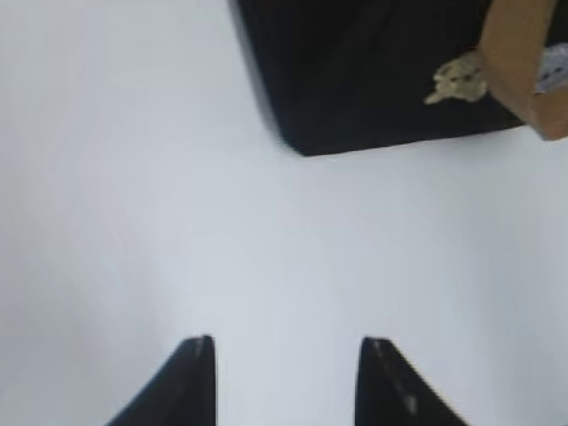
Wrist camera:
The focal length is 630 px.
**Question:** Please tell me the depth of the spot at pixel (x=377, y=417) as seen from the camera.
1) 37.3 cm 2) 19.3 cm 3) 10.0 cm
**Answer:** 3

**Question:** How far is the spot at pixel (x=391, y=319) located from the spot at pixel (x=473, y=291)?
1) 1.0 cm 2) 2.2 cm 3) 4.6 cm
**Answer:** 3

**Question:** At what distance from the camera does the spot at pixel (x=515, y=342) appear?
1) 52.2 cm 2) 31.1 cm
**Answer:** 2

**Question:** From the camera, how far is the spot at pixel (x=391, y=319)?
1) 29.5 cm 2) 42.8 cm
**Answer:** 1

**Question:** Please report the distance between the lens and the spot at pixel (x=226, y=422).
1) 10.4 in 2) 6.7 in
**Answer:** 1

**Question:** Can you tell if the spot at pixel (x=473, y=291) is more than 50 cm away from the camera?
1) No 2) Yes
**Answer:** 1

